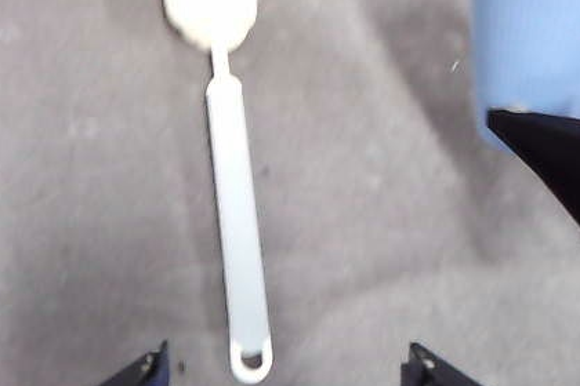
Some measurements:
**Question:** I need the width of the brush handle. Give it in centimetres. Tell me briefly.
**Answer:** Probably around 1.8 centimeters.

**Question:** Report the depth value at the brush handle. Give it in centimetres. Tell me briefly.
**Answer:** I'd say 31.5 centimeters.

